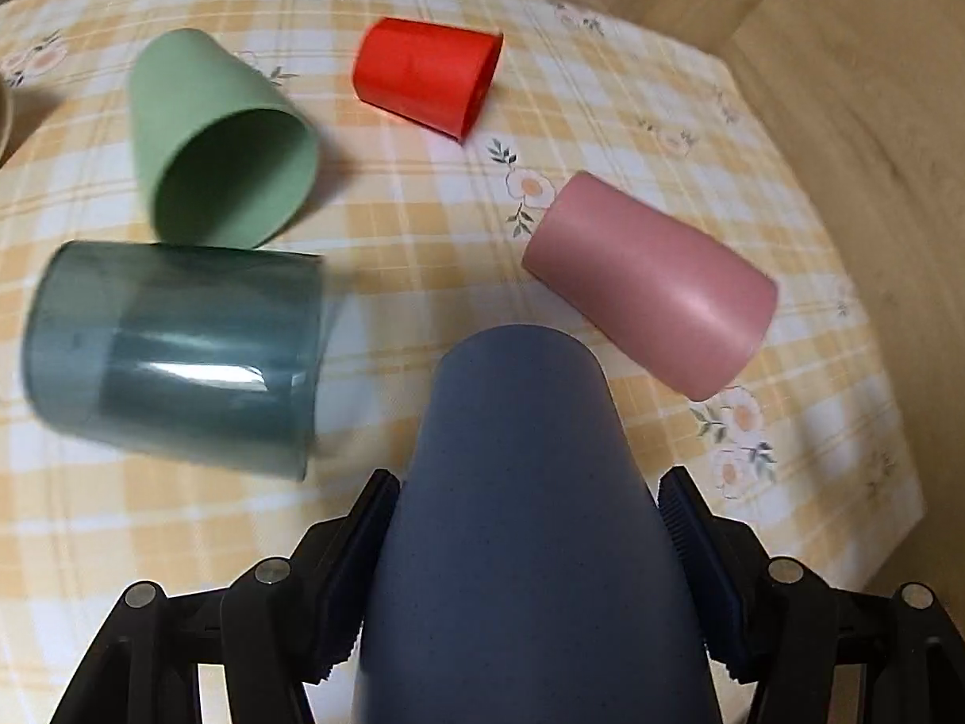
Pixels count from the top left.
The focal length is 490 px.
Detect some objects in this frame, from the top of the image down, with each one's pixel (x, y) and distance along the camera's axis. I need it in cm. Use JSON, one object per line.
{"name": "red cup", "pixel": [436, 77], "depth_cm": 20.6}
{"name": "light green cup", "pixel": [222, 158], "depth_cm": 17.3}
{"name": "red cup", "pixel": [689, 310], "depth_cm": 19.1}
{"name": "transparent teal cup", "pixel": [209, 356], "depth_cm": 10.1}

